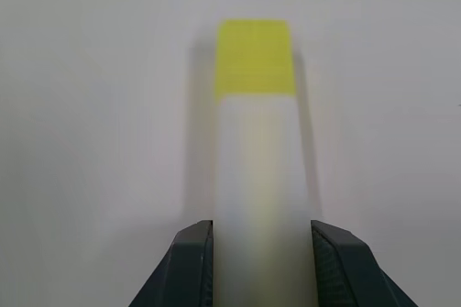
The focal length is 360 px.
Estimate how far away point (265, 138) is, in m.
0.099
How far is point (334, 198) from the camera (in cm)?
11.0
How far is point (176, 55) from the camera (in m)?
0.132
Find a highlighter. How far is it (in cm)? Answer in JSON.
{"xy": [259, 173], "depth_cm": 9.5}
